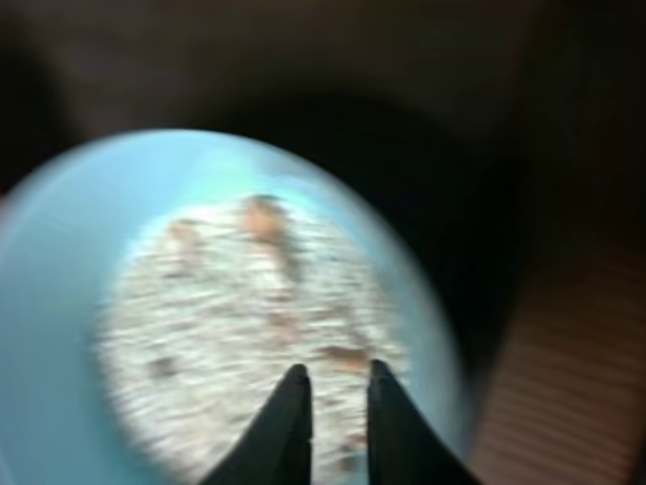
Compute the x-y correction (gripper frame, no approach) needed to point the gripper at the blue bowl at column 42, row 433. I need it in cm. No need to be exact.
8 centimeters left, 3 centimeters down.
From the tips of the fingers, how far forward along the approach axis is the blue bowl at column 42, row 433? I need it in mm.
15 millimeters.
